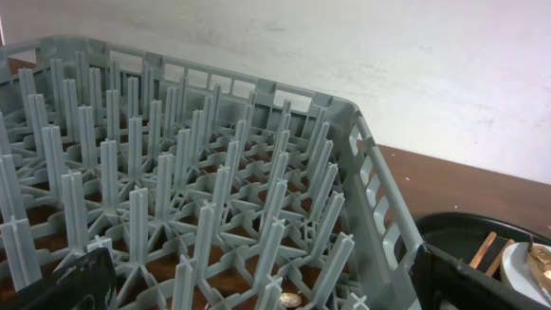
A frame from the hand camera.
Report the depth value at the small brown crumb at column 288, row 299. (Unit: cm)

About 26.2 cm from the camera.

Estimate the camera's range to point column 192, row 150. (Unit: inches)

15.4 in or so.

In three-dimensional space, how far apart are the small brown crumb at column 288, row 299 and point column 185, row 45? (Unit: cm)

roughly 48.3 cm

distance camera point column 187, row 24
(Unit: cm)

Roughly 55.0 cm.

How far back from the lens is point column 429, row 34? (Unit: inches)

The depth is 21.1 in.

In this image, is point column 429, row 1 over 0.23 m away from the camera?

Yes

